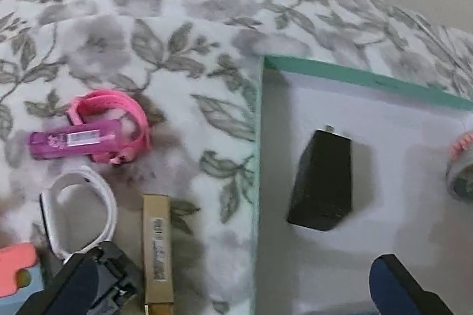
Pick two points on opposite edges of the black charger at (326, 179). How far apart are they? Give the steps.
Real size ~ 6.2 cm
Edges: (315, 230), (337, 135)
Apparent size = sqrt((337 - 315)**2 + (230 - 135)**2) = 98 px
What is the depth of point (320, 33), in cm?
30.6
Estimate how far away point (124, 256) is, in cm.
16.4
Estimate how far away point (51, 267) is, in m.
0.18
